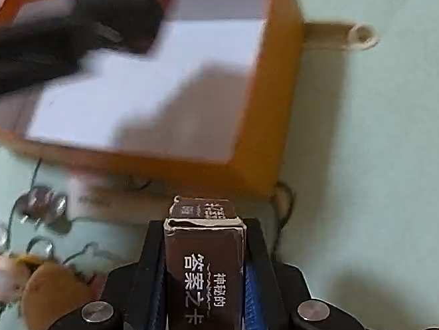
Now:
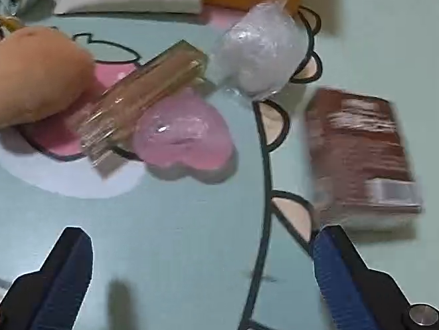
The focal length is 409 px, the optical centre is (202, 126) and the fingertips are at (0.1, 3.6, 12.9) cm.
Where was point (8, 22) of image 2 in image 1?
[28, 261]
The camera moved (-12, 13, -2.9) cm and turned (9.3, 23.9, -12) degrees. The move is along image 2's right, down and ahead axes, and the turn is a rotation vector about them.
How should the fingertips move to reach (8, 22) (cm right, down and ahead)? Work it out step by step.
In image 1: (28, 261)
Lens distortion: large, but it mostly cancels out here
With the camera's turn undone = (28, 261) rotated by (-9.3, -23.9, 12) degrees = (-316, 328)
Disparity in x = -316 − 8 = -324 px
Pixels from centre = -316 − 202 = -518 px
Depth = (focal length × move right − pixels from centre × move ahead) ÷ disparity = (409 × (-12) − (-518) × (-2.9)) ÷ (-324) = (-4908 − 1502.2) ÷ (-324) = -6410.2 ÷ (-324) = 19.8 cm
Right of the camera ≈ -10.5 cm
Down from the camera ≈ -5.6 cm
From the fingertips = (right, down, depth) − fingertips = (-10.5, -5.6, 19.8) − (0.1, 3.6, 12.9) = (-10.6, -9.2, 6.9) cm
Is that point where the fingertips would close? no
